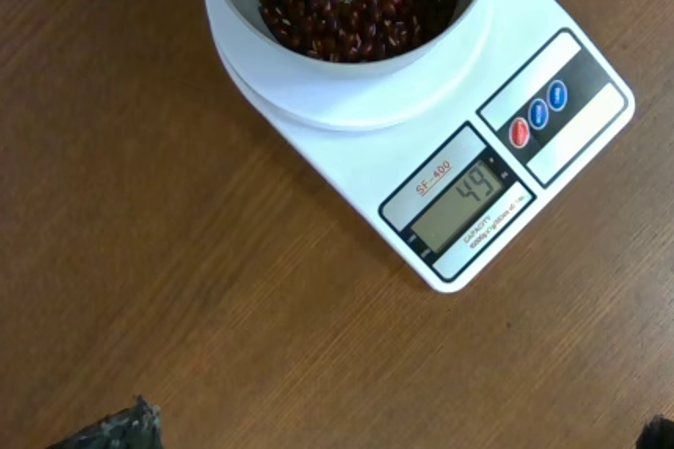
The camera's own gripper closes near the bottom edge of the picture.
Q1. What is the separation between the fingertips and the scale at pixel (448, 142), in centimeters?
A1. About 20.0 cm.

